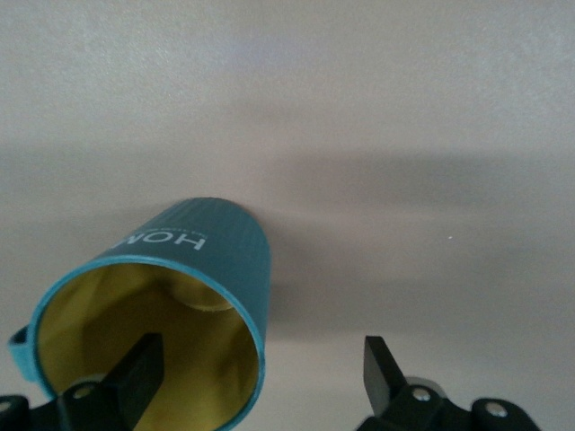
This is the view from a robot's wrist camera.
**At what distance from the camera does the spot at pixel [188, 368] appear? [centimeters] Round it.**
17 cm.

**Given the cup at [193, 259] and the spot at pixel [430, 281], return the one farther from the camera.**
The spot at pixel [430, 281].

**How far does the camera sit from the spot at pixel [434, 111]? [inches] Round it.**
7 in.

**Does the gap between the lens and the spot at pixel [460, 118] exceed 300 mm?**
No.

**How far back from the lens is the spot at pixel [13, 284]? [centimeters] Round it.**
22 cm.

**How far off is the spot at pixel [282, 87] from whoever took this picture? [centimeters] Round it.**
18 cm.

